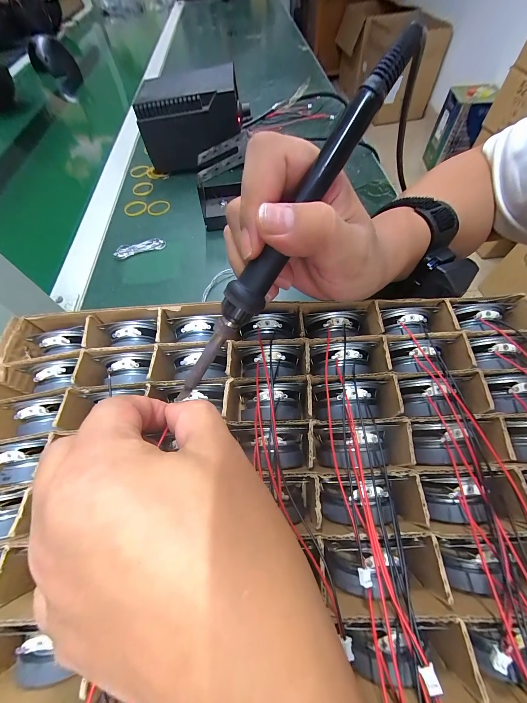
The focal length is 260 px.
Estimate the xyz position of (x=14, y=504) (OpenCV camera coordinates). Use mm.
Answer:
(-149, 92, 159)

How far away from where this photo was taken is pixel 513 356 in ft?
0.596

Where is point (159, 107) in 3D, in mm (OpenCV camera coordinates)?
(-133, -311, 337)

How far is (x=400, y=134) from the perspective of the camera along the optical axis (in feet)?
6.509

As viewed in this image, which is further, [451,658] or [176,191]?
[176,191]

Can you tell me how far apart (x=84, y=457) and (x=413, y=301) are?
0.729 ft

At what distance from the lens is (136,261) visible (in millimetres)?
320

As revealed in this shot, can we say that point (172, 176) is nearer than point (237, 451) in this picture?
No

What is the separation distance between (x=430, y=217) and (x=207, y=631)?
28.2 centimetres

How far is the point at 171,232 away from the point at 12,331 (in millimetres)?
211

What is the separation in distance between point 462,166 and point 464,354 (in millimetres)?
202

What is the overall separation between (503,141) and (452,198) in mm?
58

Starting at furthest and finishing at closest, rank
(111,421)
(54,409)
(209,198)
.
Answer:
(209,198)
(54,409)
(111,421)

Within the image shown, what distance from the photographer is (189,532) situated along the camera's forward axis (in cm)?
8.0

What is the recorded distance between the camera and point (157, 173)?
0.411m

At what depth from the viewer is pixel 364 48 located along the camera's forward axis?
1.664 meters

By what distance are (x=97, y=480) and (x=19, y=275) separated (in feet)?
0.773

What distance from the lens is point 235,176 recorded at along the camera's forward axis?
1.130 feet

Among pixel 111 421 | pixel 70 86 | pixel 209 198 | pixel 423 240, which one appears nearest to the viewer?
pixel 111 421

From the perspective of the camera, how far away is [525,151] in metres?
0.220

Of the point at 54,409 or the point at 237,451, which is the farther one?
the point at 54,409

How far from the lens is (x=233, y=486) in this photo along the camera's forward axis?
3.84 inches

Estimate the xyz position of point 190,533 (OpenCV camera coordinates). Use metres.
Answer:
(-0.022, 0.055, 0.079)
